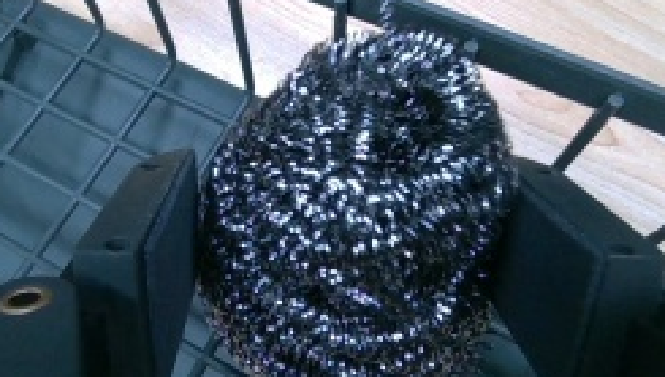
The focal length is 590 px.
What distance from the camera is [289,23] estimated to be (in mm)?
236

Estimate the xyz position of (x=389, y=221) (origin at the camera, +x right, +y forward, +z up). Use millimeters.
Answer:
(8, 82, -4)

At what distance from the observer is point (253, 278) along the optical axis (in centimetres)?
8.8

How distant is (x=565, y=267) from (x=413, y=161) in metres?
0.024

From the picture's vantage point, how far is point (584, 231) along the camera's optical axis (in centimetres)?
7.8

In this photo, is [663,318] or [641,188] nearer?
[663,318]

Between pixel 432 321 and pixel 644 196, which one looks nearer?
pixel 432 321

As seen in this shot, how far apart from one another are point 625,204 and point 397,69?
15.2 cm

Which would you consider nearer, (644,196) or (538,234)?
(538,234)

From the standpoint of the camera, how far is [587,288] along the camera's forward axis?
7.5 cm

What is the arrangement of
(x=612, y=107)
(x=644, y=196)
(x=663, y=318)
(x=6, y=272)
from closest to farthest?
(x=663, y=318) → (x=612, y=107) → (x=6, y=272) → (x=644, y=196)

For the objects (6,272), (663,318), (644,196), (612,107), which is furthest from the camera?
(644,196)

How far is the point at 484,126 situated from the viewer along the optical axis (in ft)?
0.288

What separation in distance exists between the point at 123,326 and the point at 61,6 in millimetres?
212

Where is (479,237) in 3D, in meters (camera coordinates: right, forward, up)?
(0.021, 0.089, -0.007)

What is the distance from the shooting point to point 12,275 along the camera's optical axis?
0.580ft

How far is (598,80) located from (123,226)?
84 millimetres

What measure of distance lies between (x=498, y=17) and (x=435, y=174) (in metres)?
0.176

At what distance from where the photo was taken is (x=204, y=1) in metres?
0.241

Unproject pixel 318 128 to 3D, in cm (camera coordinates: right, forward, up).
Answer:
(-0.2, 8.7, 0.9)

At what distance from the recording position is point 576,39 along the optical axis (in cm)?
23.5

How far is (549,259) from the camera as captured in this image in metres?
0.083

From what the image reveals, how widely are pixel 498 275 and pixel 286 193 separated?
3.7 centimetres
